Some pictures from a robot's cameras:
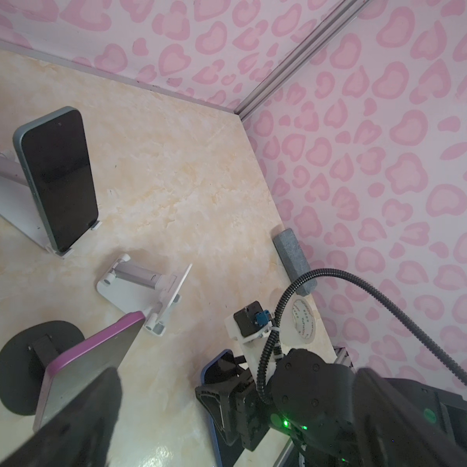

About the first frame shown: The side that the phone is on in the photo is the left.
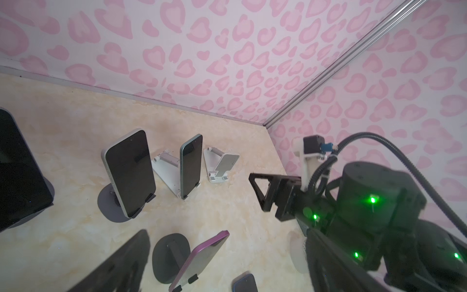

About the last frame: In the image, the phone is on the left.
